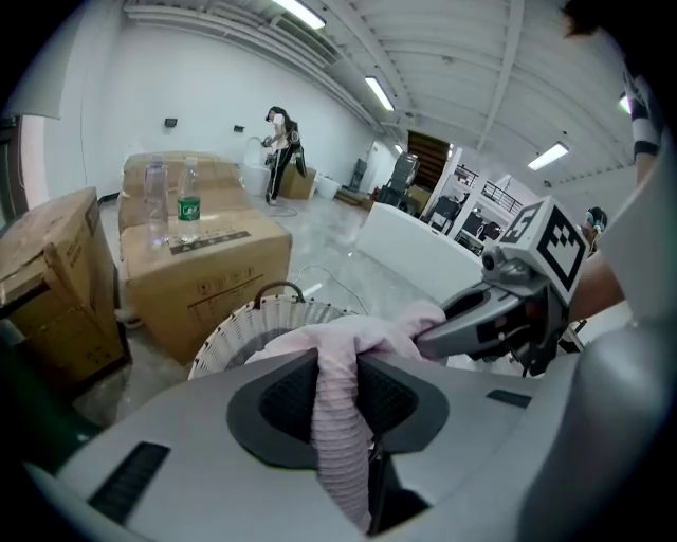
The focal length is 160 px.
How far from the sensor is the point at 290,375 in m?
0.070

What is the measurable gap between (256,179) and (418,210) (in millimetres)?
3636

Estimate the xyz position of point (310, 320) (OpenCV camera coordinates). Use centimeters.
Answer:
(-6.9, 14.0, 44.8)

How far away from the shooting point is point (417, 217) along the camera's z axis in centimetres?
366.5

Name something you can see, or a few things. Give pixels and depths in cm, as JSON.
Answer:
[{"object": "cloth", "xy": [342, 408], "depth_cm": 8.3}]

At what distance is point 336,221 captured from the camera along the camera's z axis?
8.171ft

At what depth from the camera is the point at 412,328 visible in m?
0.138

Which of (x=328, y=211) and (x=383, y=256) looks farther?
(x=328, y=211)

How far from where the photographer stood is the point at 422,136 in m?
3.294

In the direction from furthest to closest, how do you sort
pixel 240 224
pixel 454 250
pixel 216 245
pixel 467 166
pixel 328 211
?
1. pixel 467 166
2. pixel 328 211
3. pixel 454 250
4. pixel 240 224
5. pixel 216 245

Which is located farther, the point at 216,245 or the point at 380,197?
the point at 380,197

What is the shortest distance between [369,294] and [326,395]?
115.7 cm

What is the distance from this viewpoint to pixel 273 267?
589 millimetres

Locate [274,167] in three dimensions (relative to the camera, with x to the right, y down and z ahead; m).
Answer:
(-0.875, -1.531, 2.013)

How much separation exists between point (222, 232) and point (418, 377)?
22.76 inches

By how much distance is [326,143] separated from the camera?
11.222 ft

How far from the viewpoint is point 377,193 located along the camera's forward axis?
461.1 cm

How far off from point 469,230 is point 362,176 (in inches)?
146.66
